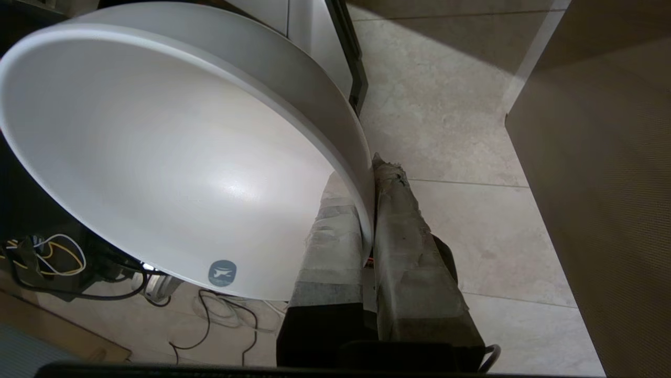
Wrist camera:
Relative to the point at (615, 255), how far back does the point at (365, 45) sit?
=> about 0.421 metres
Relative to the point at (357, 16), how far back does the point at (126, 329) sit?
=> about 0.896 metres
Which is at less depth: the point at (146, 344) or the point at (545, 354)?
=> the point at (545, 354)
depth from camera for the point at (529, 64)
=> about 0.607 metres
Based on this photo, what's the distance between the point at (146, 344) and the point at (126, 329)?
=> about 0.112 metres
